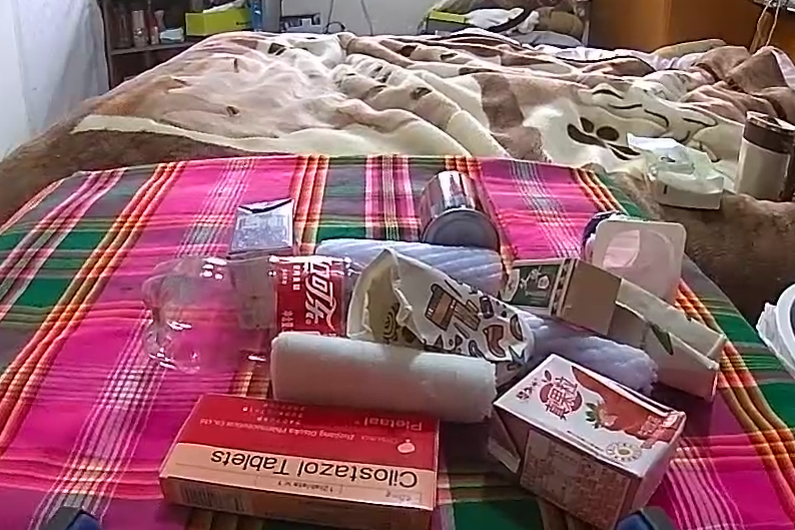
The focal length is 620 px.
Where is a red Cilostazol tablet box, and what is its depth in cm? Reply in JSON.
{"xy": [301, 465], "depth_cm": 24.1}
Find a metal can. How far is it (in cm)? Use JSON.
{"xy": [457, 214], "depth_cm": 37.8}
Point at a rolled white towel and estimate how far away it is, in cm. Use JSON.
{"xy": [381, 380], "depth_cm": 26.6}
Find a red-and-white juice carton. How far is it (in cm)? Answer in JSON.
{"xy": [587, 440], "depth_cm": 22.7}
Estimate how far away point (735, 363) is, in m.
0.325
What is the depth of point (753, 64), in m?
1.310
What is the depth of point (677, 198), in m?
0.703
